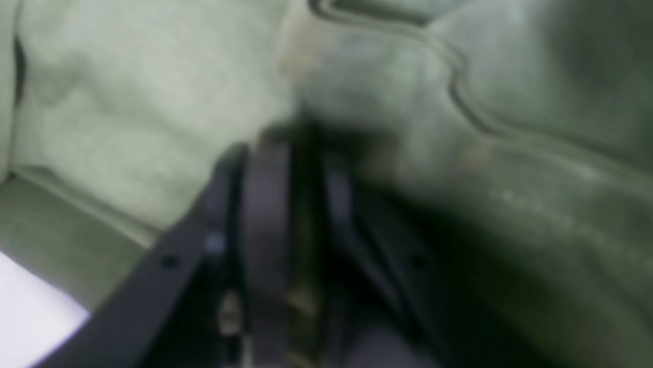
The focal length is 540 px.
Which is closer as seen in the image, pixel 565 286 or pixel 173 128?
pixel 565 286

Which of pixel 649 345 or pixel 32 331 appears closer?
pixel 649 345

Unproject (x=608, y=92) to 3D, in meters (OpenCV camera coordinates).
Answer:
(0.044, -0.014, 0.088)

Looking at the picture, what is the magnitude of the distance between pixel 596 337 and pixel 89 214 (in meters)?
0.14

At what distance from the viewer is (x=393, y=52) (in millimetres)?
104

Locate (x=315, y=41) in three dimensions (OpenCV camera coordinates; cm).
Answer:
(-0.2, -2.8, 10.9)

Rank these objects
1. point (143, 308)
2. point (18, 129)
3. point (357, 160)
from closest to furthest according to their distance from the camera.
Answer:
point (143, 308), point (357, 160), point (18, 129)

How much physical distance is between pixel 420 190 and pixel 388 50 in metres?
0.03

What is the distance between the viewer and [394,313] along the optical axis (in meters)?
0.08

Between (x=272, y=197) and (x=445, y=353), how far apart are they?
4.0 centimetres

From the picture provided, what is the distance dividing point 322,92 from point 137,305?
6.1 centimetres

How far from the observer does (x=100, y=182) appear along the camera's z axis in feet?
0.50

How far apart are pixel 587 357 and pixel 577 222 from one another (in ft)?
0.08

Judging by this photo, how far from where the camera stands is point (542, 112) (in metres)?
0.09

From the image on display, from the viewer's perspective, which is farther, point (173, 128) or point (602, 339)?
point (173, 128)

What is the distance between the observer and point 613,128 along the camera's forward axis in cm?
8.8

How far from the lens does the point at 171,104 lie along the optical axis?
0.442 ft

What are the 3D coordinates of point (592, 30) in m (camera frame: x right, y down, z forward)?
(0.041, -0.024, 0.088)

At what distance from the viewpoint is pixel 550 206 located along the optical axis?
9.1 centimetres

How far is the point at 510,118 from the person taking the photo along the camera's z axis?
0.313 ft

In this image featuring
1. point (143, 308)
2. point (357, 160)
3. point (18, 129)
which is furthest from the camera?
point (18, 129)

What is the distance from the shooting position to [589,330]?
92 millimetres
